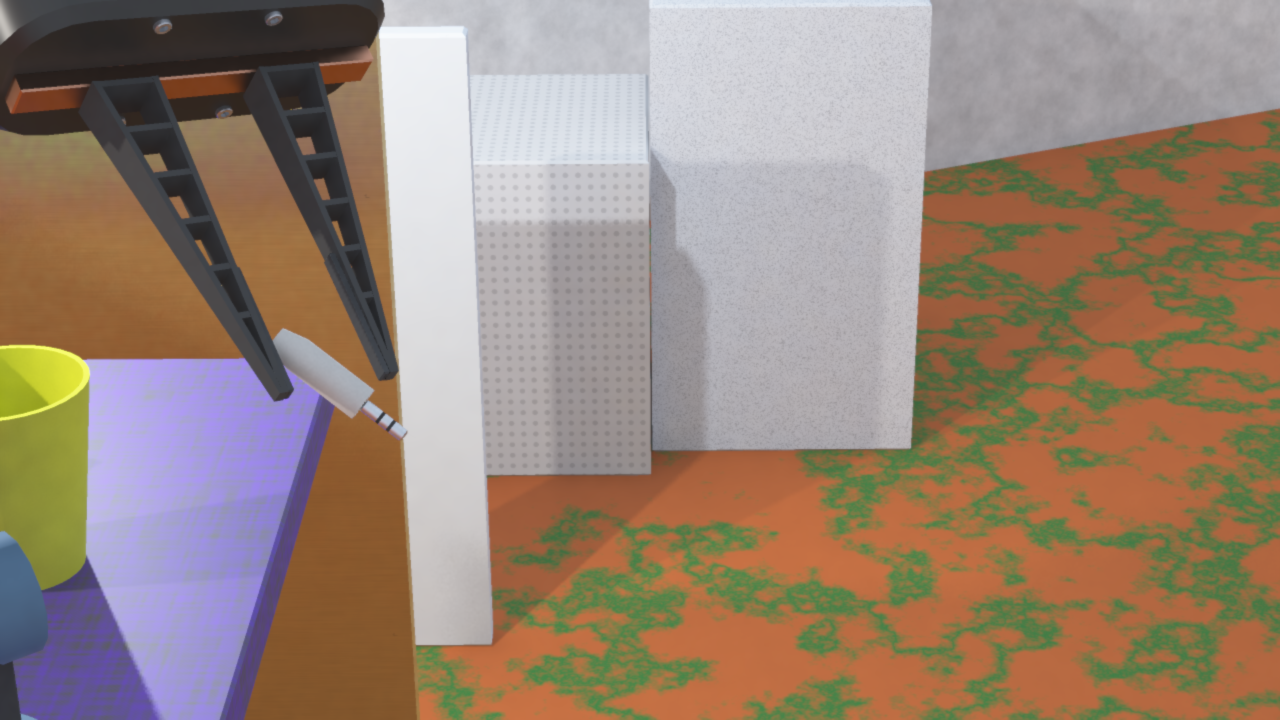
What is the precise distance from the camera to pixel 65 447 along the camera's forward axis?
109.0 cm

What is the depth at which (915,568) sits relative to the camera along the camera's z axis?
2.953 m

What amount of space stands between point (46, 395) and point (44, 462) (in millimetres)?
68

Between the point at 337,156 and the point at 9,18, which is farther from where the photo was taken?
the point at 337,156

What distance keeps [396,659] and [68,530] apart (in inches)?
24.79

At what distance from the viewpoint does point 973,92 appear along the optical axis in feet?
14.199

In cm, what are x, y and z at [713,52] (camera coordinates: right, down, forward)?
(10.0, -41.8, 300.9)

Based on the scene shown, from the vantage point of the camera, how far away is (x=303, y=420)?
1290mm

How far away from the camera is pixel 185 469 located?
48.64 inches

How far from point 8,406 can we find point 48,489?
7.5cm

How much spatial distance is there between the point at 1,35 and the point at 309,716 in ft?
4.005

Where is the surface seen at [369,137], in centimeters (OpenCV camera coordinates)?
(-18.8, -15.5, 153.9)

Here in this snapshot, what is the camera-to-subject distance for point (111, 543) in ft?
3.807

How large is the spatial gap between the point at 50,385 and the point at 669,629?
1746 millimetres

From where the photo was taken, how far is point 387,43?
2.454 m

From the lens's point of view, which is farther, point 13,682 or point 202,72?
point 13,682

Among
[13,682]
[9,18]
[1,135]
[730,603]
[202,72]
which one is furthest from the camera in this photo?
[730,603]

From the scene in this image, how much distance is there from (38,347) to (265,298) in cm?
45.7

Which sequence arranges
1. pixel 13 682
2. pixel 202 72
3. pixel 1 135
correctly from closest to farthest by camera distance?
pixel 202 72 → pixel 13 682 → pixel 1 135

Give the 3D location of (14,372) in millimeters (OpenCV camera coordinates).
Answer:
(-322, 6, 1140)

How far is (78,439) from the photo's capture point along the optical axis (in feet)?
3.607

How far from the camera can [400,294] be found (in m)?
2.581

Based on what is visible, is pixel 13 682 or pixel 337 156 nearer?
pixel 337 156
